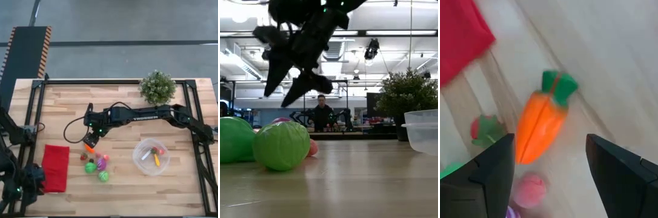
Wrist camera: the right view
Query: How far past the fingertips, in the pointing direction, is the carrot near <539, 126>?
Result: 4.8 centimetres.
